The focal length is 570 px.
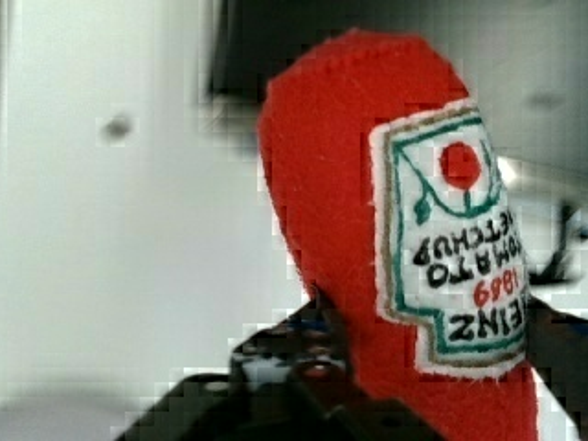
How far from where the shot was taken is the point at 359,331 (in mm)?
141

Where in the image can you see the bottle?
[361,228]

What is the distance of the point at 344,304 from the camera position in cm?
14.1

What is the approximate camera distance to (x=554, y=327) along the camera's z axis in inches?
5.59

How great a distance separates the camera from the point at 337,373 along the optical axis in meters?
0.11

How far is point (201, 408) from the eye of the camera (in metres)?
0.10

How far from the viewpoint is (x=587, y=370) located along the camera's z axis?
126 mm
